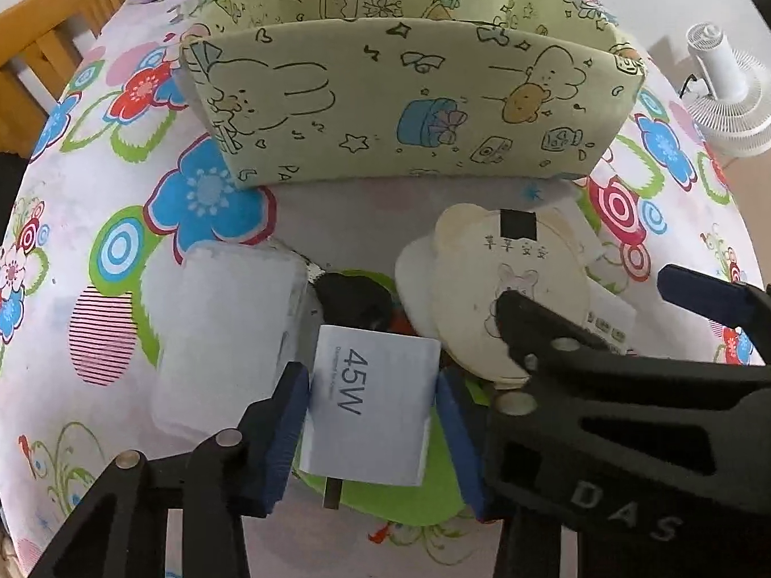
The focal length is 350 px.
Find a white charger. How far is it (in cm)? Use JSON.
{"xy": [371, 409], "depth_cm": 10.6}
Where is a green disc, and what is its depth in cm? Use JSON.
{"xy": [395, 500], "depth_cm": 13.2}
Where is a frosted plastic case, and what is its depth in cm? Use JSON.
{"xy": [235, 335], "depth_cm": 12.9}
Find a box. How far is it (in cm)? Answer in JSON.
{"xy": [412, 102], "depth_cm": 12.5}
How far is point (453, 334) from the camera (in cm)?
13.4
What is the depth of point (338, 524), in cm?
13.4
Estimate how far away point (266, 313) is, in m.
0.132
